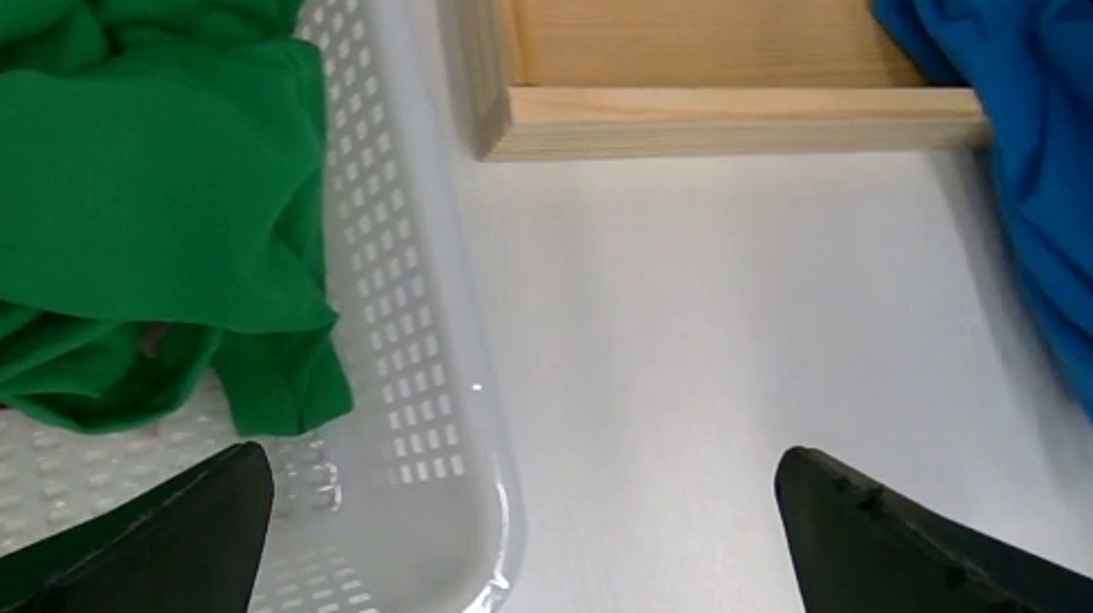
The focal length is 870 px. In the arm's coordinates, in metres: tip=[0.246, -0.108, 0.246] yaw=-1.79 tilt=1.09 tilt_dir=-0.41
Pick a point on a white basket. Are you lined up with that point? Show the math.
White basket: pixel (395, 531)
Where the gripper would land if lowered vertically: (339, 493)
Gap right in the picture ≈ 0.017 m
Gap up in the picture ≈ -0.015 m
Picture right, in the arm's axes = (cos(yaw), sin(yaw)) = (cos(-1.79), sin(-1.79)) = (-0.217, -0.976)
Picture up, in the arm's axes = (-sin(yaw), cos(yaw)) = (0.976, -0.217)
Move = gap right × picture right + gap up × picture up = 0.017 × (-0.217, -0.976) + (-0.015) × (0.976, -0.217) = (-0.018, -0.013) m
New position = tip + move = (0.246, -0.108) + (-0.018, -0.013) = (0.228, -0.121) m
Distance to move = √((-0.018)² + (-0.013)²) = 0.022 m
Lined up (within 0.02 m)? 0.022 ≥ 0.02, so no
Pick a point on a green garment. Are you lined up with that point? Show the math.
Green garment: pixel (74, 101)
Where the gripper would land if lowered vertically: (339, 493)
Gap right in the picture ≈ -0.097 m
Gap up in the picture ≈ 0.108 m
Picture right, in the arm's axes = (cos(yaw), sin(yaw)) = (cos(-1.79), sin(-1.79)) = (-0.217, -0.976)
Picture up, in the arm's axes = (-sin(yaw), cos(yaw)) = (0.976, -0.217)
Move = gap right × picture right + gap up × picture up = -0.097 × (-0.217, -0.976) + 0.108 × (0.976, -0.217) = (0.126, 0.071) m
New position = tip + move = (0.246, -0.108) + (0.126, 0.071) = (0.372, -0.037) m
Distance to move = √(0.126² + 0.071²) = 0.145 m
Lined up (within 0.02 m)? 0.145 ≥ 0.02, so no
